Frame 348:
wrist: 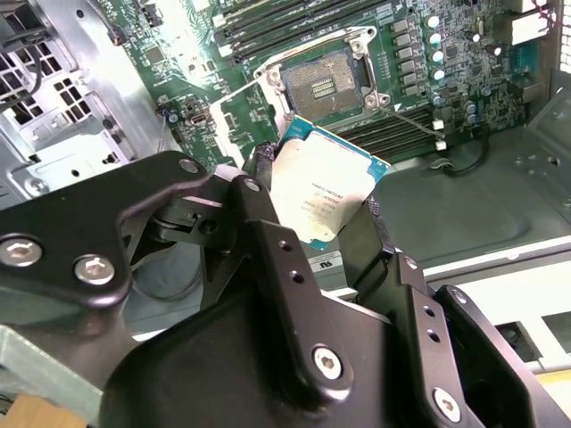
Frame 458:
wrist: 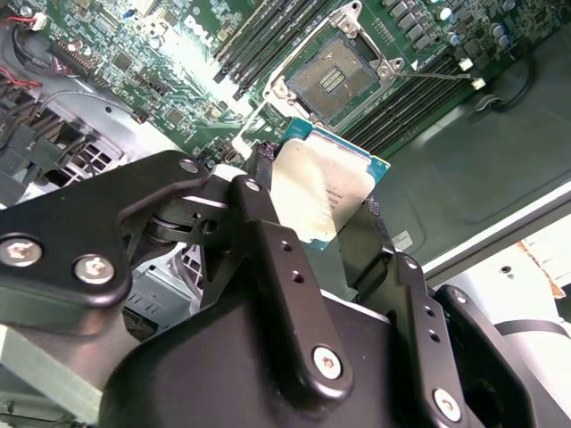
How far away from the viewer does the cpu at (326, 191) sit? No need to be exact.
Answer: about 14 centimeters
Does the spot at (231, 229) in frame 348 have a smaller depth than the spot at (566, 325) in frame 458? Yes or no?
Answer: yes
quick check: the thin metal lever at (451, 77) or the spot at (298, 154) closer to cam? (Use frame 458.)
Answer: the spot at (298, 154)
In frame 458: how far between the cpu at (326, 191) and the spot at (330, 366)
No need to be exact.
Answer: about 9 centimeters
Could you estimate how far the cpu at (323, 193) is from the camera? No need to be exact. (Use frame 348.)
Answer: about 15 centimeters
